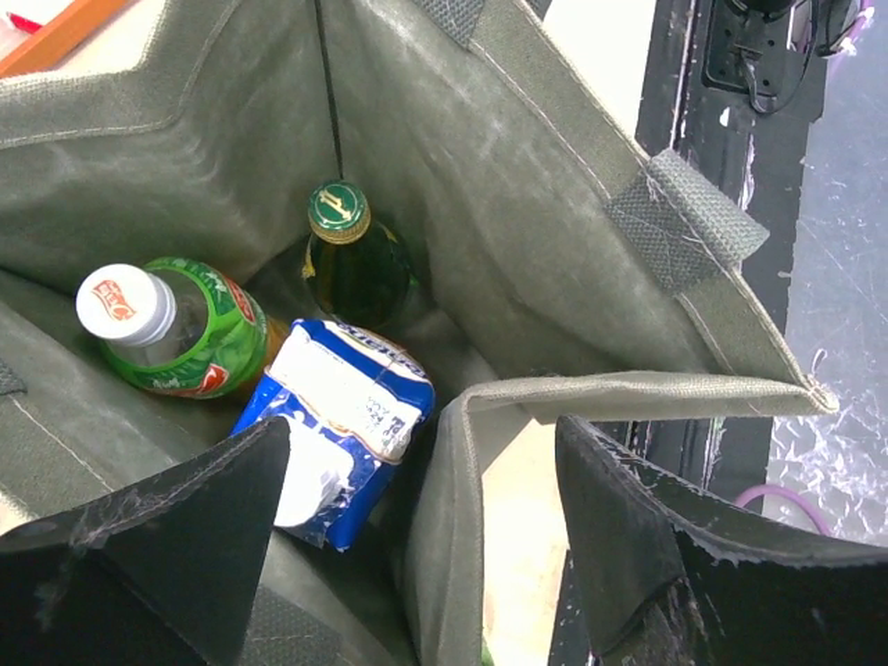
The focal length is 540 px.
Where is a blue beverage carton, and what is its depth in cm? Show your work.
Pixel: (353, 396)
Opposite edges: (256, 390), (395, 469)
Span in pixels = √((395 - 256)² + (469 - 390)²) = 160 px
Actual span ≈ 5.6 cm
Distance from the camera = focal length · actual span / span in pixels = 540 · 5.6 / 160 = 18.9 cm
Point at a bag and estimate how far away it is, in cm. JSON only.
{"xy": [577, 257], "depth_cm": 21.8}
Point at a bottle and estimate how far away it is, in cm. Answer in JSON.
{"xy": [355, 269], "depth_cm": 30.7}
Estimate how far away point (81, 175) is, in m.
0.18
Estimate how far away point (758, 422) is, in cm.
43.6
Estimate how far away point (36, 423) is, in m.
0.14
